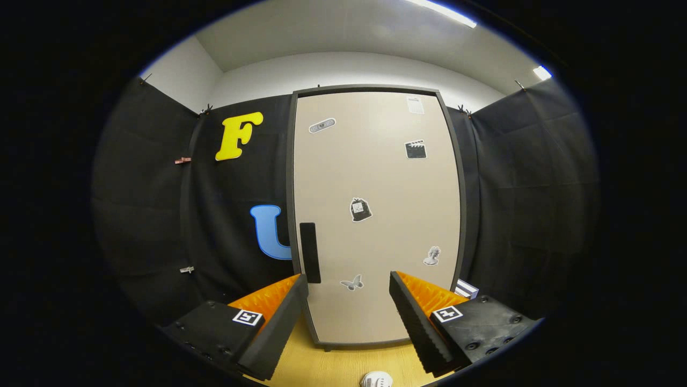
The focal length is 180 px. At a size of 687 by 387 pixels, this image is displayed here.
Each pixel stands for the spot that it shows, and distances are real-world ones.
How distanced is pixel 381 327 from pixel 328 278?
0.238 metres

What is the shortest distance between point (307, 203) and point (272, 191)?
19.93 inches

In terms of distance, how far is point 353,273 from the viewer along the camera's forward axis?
1.127 feet

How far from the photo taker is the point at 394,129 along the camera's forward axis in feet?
1.105

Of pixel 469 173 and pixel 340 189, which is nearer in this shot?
pixel 340 189

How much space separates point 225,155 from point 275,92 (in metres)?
0.550

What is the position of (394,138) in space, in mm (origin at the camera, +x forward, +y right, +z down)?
(337, 97, -147)

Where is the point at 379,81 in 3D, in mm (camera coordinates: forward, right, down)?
(921, 219, -930)

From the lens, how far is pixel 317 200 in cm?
35.0

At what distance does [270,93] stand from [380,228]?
3.704 ft

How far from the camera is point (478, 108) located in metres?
0.907

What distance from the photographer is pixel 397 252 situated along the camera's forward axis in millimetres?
335

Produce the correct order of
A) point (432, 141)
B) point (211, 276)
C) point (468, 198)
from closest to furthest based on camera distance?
point (432, 141) < point (211, 276) < point (468, 198)

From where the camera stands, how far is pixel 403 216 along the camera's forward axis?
1.096ft

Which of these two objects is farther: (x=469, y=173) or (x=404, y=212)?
(x=469, y=173)

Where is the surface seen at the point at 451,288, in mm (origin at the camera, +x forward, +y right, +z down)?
(321, 253, 244)

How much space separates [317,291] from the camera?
35.1 cm

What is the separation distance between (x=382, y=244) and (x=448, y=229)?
0.148 metres

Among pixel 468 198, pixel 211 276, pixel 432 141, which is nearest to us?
pixel 432 141

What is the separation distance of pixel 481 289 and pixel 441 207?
1.000 m

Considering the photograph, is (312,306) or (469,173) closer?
(312,306)

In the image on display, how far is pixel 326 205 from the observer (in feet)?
1.142

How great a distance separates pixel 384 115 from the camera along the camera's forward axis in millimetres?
339
